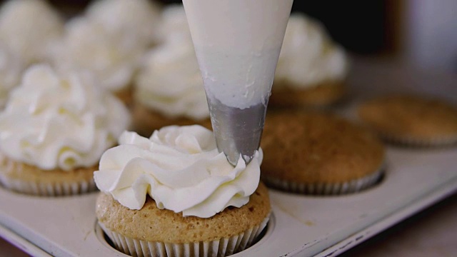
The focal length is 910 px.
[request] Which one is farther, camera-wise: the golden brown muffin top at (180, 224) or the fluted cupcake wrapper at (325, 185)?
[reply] The fluted cupcake wrapper.
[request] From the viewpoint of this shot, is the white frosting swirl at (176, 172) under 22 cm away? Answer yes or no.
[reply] No.
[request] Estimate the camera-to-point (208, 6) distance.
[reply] 33.0 cm.
